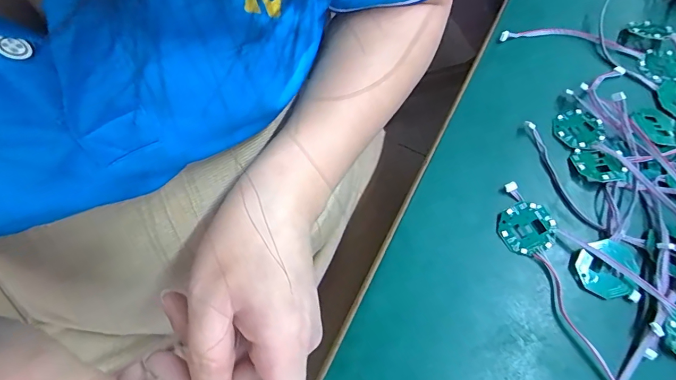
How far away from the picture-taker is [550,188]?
0.903ft

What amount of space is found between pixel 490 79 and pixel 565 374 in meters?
0.211

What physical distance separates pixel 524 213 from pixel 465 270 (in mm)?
56

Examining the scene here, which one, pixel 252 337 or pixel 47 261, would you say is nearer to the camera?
pixel 252 337

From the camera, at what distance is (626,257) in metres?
0.248

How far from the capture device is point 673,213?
10.21 inches

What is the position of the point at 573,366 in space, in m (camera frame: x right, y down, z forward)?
(0.136, 0.102, 0.229)

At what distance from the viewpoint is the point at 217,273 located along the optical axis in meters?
0.170

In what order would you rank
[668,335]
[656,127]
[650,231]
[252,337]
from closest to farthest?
1. [252,337]
2. [668,335]
3. [650,231]
4. [656,127]

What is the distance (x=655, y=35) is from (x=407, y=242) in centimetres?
26.2

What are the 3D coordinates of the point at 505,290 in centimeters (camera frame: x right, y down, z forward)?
(10.5, 6.3, 24.7)

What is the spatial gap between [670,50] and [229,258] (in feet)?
1.199

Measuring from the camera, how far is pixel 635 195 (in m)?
0.269

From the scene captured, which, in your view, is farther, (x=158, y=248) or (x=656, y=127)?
(x=656, y=127)

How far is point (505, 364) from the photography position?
23.1cm

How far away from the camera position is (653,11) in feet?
1.099

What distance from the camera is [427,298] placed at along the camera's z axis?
0.818 ft

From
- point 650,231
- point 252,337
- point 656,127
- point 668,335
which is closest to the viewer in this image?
point 252,337

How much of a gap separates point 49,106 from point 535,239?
26.5 centimetres

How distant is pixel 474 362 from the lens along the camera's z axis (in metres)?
0.233

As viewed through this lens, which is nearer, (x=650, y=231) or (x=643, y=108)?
(x=650, y=231)

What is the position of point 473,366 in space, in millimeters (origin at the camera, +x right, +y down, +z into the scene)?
(79, 104, 232)
